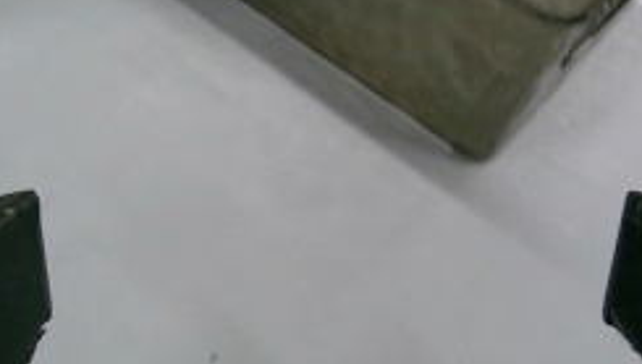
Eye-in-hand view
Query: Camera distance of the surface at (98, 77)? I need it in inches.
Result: 9.5 inches
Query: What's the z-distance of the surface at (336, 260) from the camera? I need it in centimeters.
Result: 20.6 centimeters
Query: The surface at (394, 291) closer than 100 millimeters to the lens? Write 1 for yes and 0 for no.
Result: 0
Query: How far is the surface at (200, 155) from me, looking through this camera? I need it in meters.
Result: 0.224 meters
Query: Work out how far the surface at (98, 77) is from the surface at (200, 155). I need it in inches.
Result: 2.5 inches
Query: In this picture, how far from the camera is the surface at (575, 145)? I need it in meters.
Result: 0.245 meters
